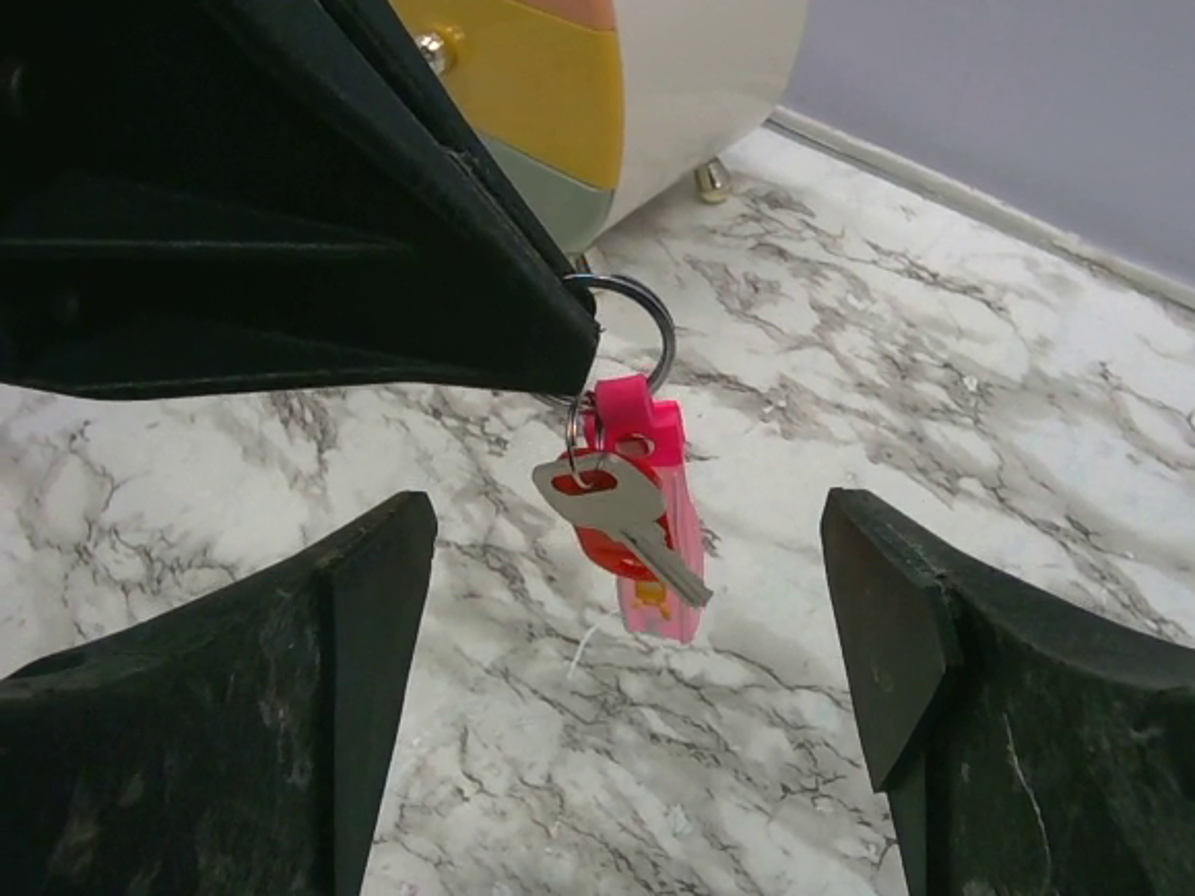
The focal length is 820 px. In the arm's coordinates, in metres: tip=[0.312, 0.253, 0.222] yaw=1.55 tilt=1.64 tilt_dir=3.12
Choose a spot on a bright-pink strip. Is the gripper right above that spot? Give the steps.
Bright-pink strip: at (671, 535)
Spot straight below the gripper: (627, 521)
Gap right in the image ≈ 0.009 m
Gap up in the image ≈ 0.004 m
Image right, in the arm's axes = (cos(yaw), sin(yaw)) = (cos(1.55), sin(1.55)) = (0.021, 1.000)
Image up, in the arm's axes = (-sin(yaw), cos(yaw)) = (-1.000, 0.021)
Move = gap right · image right + gap up · image up = 0.009 · (0.021, 1.000) + 0.004 · (-1.000, 0.021) = (-0.004, 0.009) m
Target = tip + move = (0.312, 0.253) + (-0.004, 0.009) = (0.308, 0.262) m
Length of the move = √((-0.004)² + 0.009²) = 0.010 m
Lined up (within 0.02 m)? 0.010 < 0.02, so yes
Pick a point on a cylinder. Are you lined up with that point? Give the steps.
Cylinder: at (622, 50)
Spot straight below the gripper: (627, 521)
Gap right in the image ≈ -0.006 m
Gap up in the image ≈ 0.273 m
Image right, in the arm's axes = (cos(yaw), sin(yaw)) = (cos(1.55), sin(1.55)) = (0.021, 1.000)
Image up, in the arm's axes = (-sin(yaw), cos(yaw)) = (-1.000, 0.021)
Move = gap right · image right + gap up · image up = -0.006 · (0.021, 1.000) + 0.273 · (-1.000, 0.021) = (-0.273, 0.000) m
Target = tip + move = (0.312, 0.253) + (-0.273, 0.000) = (0.039, 0.253) m
Length of the move = √((-0.273)² + 0.000²) = 0.273 m
Lined up (within 0.02 m)? 0.273 ≥ 0.02, so no
